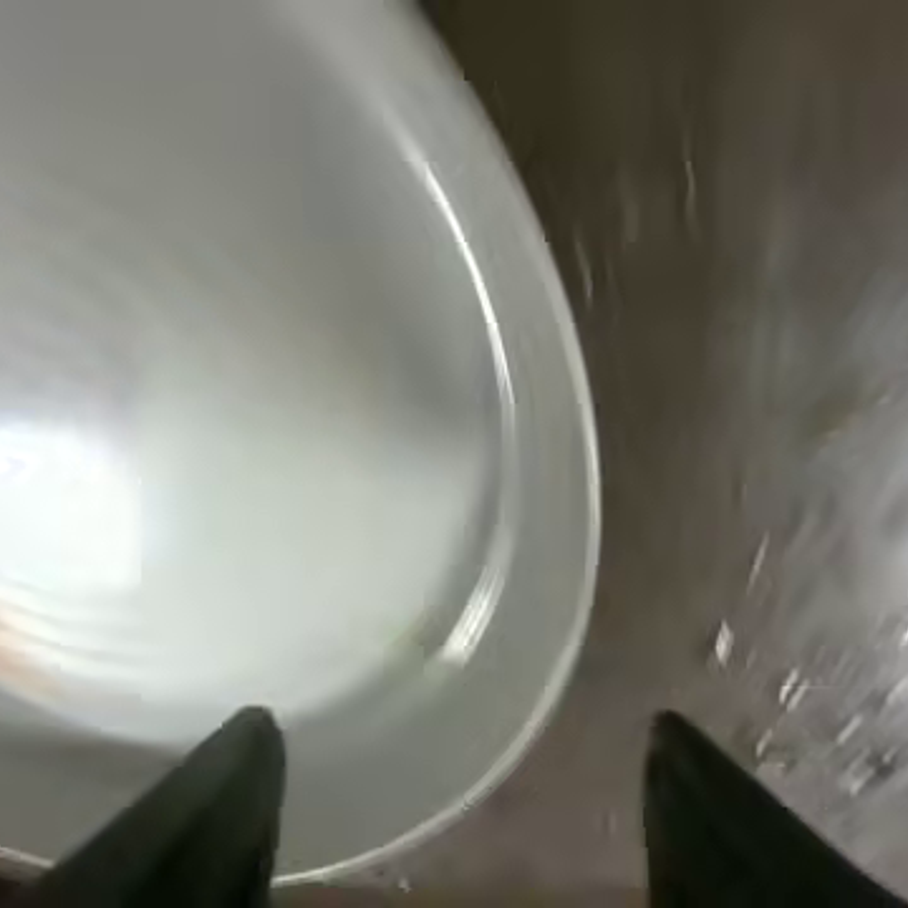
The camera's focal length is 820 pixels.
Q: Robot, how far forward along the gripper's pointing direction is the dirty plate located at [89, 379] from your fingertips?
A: That'd be 0.052 m.
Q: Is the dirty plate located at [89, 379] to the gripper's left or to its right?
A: Left.
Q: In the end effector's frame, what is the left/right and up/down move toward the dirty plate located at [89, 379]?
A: It's 0.059 m left and 0.027 m up in the gripper's frame.
